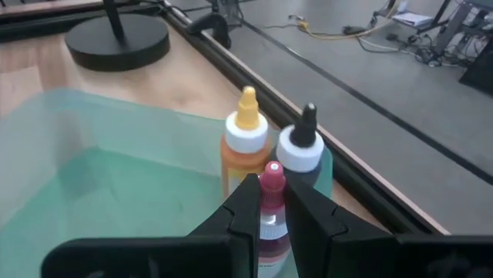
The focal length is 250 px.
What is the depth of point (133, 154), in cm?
25.7
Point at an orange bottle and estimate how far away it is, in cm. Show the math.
Position in the image: (245, 146)
Edges: (221, 143), (267, 140)
Span in pixels = sqrt((267 - 221)^2 + (143 - 140)^2) = 46 px
Real span: about 3.1 cm
Depth = focal length * real span / span in pixels = 250 * 3.1 / 46 = 16.8 cm
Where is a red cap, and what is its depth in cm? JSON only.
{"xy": [273, 180], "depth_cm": 10.1}
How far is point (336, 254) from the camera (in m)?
0.056
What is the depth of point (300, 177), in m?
0.151
